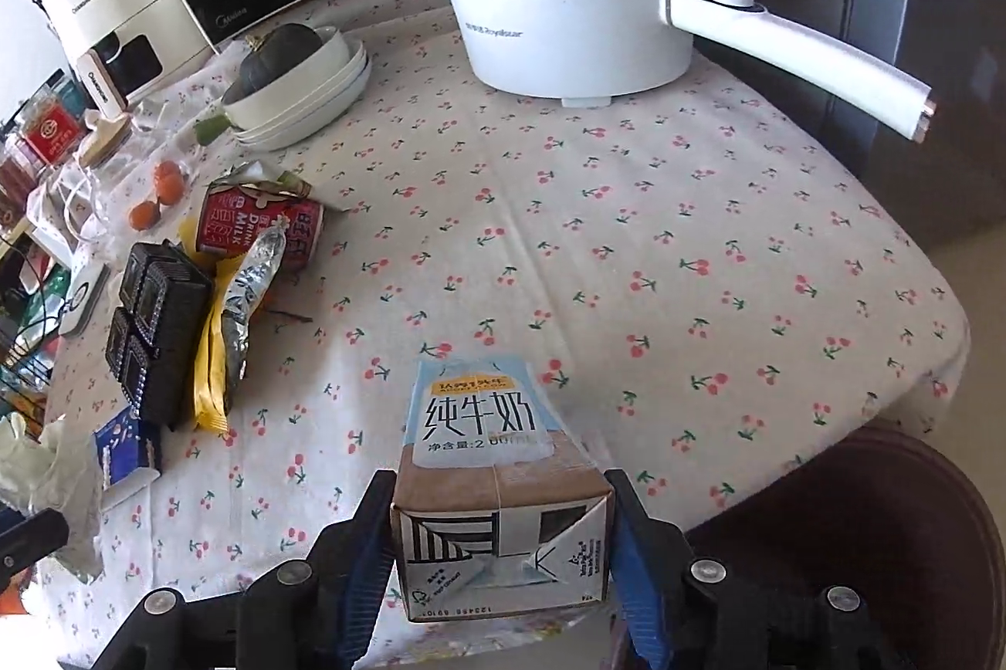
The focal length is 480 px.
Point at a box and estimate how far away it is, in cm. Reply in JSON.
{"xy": [500, 509], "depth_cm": 9.5}
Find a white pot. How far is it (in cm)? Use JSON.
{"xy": [577, 0], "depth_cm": 26.6}
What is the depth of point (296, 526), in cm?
23.0
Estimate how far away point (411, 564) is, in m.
0.097
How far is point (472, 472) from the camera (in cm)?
10.7
